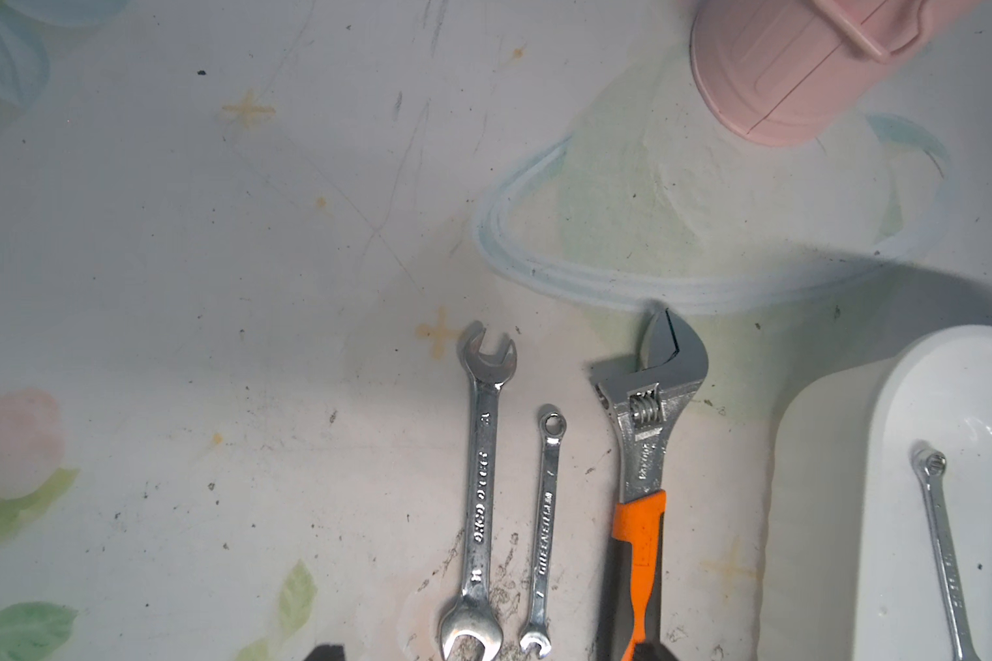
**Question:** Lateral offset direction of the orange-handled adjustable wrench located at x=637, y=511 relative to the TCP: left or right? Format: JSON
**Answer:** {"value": "right"}

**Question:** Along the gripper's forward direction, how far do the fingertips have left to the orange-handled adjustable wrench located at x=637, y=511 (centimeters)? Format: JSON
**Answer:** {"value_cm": 10.0}

